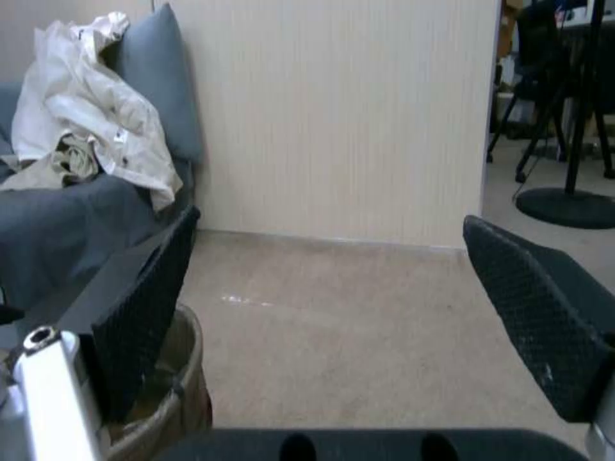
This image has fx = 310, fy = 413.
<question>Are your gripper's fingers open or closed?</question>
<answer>My gripper's fingers are spread open.</answer>
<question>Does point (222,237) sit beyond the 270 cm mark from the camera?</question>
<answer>no</answer>
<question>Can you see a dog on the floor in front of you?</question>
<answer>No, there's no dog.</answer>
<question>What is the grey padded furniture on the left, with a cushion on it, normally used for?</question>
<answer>Sitting on</answer>
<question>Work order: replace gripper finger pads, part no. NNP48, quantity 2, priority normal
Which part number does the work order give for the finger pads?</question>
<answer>The part number given for the finger pads is NNP48.</answer>
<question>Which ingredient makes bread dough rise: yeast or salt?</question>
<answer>Yeast</answer>
